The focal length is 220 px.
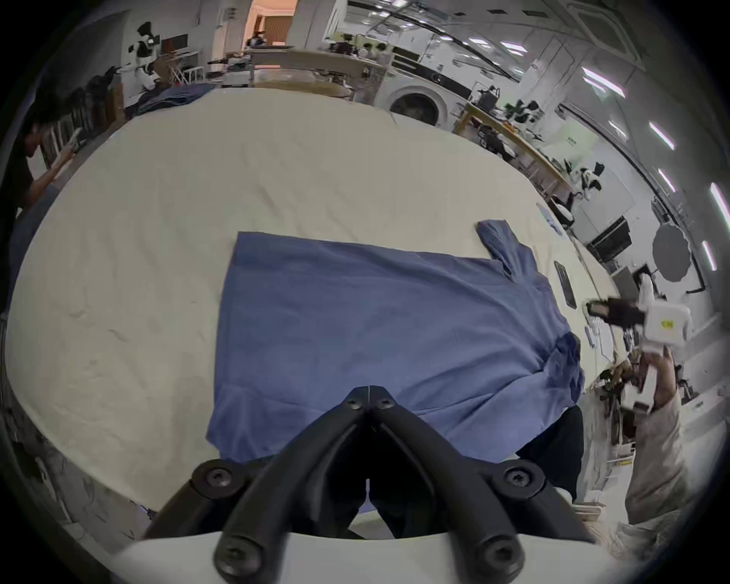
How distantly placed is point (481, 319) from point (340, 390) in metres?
0.231

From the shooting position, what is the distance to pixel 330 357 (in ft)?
0.695

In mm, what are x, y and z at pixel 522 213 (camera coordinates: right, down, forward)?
(555, -278, 602)

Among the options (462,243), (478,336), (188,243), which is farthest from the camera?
(462,243)

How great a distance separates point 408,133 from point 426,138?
0.257 ft

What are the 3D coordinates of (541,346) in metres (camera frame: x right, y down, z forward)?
(0.344, 0.105, 0.323)

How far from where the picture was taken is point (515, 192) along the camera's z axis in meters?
0.703

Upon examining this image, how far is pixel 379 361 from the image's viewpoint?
0.745 ft

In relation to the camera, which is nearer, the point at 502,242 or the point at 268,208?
the point at 268,208

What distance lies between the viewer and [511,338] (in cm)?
30.1

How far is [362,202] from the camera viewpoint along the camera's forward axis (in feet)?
1.093

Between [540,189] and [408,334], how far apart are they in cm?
541.9

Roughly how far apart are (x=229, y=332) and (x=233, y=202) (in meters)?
0.185

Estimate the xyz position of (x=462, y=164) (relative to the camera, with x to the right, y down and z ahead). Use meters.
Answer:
(0.331, -0.436, 0.608)

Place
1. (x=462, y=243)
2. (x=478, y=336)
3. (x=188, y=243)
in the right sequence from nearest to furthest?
(x=188, y=243), (x=478, y=336), (x=462, y=243)

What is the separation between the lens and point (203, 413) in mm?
143

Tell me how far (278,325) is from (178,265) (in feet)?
0.480

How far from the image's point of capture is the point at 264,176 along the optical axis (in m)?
0.291

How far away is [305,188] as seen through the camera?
1.005 ft

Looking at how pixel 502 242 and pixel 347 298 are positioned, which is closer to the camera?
pixel 347 298

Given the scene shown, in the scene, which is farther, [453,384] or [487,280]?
[487,280]

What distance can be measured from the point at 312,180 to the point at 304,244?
141 millimetres

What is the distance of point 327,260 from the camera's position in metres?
0.260
